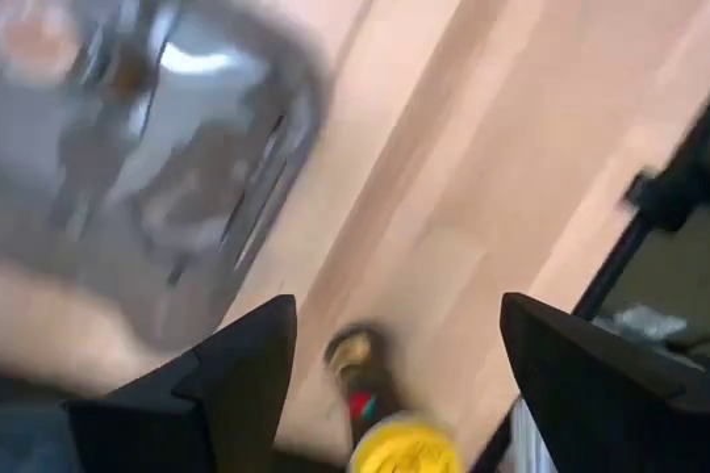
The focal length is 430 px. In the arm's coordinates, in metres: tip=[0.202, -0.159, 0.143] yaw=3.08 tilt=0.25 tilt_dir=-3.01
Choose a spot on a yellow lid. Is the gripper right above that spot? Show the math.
Yellow lid: at (404, 447)
Where the gripper would land: (308, 199)
Offset right in the picture ≈ 0.023 m
Offset up in the picture ≈ -0.088 m
Picture right, in the arm's axes = (cos(yaw), sin(yaw)) = (cos(3.08), sin(3.08)) = (-0.998, 0.062)
Picture up, in the arm's axes = (-sin(yaw), cos(yaw)) = (-0.062, -0.998)
Move = offset right * picture right + offset up * picture up = 0.023 * (-0.998, 0.062) + (-0.088) * (-0.062, -0.998) = (-0.017, 0.089) m
Target = tip + move = (0.202, -0.159) + (-0.017, 0.089) = (0.185, -0.070) m
Length of the move = sqrt((-0.017)^2 + 0.089^2) = 0.091 m
Lined up (within 0.02 m)? 0.091 >= 0.02, so no
